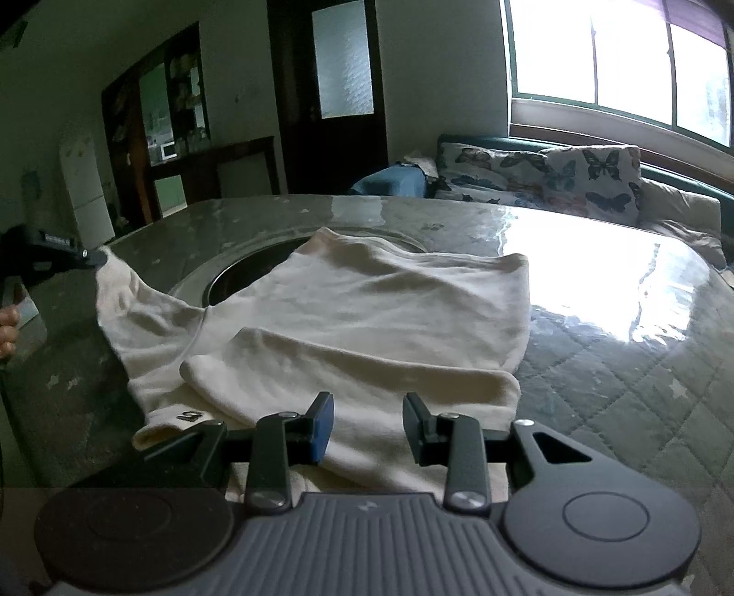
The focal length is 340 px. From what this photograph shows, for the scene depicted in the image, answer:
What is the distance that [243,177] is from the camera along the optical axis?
8.492ft

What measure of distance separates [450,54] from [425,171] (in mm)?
825

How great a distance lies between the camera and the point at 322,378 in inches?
8.69

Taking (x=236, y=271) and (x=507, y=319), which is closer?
(x=507, y=319)

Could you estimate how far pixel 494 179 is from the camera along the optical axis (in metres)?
1.59

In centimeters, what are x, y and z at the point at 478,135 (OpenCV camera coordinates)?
(65.7, -108.6, 174.9)

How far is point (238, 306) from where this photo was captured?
311 millimetres

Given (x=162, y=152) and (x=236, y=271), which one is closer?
(x=236, y=271)

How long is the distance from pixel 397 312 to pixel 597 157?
175.2cm

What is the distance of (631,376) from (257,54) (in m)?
2.90

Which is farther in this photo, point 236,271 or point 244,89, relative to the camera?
point 244,89

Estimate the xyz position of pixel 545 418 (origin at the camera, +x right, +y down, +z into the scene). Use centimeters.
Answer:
(11.0, 6.2, 18.4)

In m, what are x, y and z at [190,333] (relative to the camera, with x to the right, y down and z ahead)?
(-0.158, 0.014, 0.275)

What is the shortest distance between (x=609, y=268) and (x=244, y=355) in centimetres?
41.3

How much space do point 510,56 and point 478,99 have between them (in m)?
0.86

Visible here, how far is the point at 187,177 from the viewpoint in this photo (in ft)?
8.95

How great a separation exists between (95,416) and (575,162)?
1956 mm

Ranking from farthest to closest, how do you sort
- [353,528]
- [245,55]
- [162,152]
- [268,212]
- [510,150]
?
1. [162,152]
2. [245,55]
3. [510,150]
4. [268,212]
5. [353,528]

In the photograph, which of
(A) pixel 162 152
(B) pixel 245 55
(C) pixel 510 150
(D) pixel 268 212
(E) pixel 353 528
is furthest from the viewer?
(A) pixel 162 152

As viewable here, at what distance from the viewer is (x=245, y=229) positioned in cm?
54.6

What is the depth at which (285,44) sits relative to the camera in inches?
75.03

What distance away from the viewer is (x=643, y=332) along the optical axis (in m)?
0.24

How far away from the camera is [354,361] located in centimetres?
22.5
